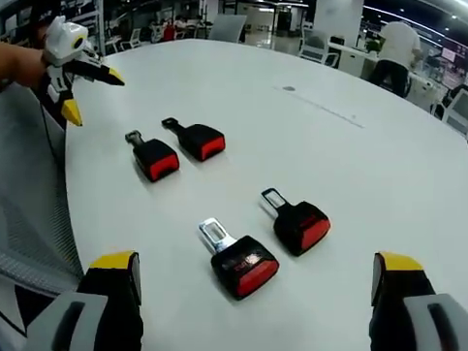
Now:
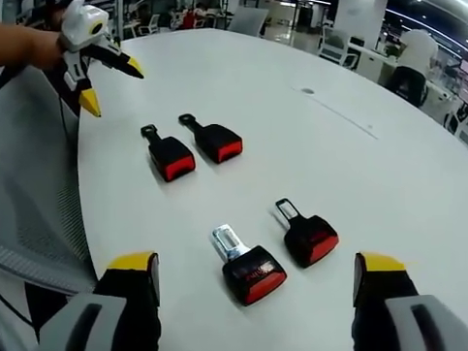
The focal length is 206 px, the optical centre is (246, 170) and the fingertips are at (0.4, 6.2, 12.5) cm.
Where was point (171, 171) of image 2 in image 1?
[155, 171]
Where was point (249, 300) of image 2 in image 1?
[241, 291]
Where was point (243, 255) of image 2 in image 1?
[231, 246]
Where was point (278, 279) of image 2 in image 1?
[270, 269]
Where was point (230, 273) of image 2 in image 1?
[219, 266]
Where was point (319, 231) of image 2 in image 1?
[309, 217]
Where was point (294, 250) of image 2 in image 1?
[284, 238]
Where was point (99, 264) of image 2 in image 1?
[87, 265]
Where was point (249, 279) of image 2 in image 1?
[238, 270]
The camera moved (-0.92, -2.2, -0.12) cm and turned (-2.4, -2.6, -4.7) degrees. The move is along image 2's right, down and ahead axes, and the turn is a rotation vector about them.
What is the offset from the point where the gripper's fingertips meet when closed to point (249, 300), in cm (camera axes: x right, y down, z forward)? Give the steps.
Same point in image 1: (241, 291)
Lens distortion: too large to triangulate
Depth ≈ 16.5 cm
Right of the camera ≈ 0.2 cm
Down from the camera ≈ 12.1 cm
From the fingertips = (right, down, depth) - fingertips = (0.2, 12.1, 16.5) - (0.4, 6.2, 12.5) = (-0.2, 5.9, 4.0) cm
Between the fingers? no
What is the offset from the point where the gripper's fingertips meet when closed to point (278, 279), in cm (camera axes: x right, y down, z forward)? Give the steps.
Same point in image 1: (270, 269)
Lens distortion: too large to triangulate
Depth ≈ 17.6 cm
Right of the camera ≈ 3.0 cm
Down from the camera ≈ 10.5 cm
From the fingertips = (right, down, depth) - fingertips = (3.0, 10.5, 17.6) - (0.4, 6.2, 12.5) = (2.6, 4.3, 5.1) cm
Between the fingers? no
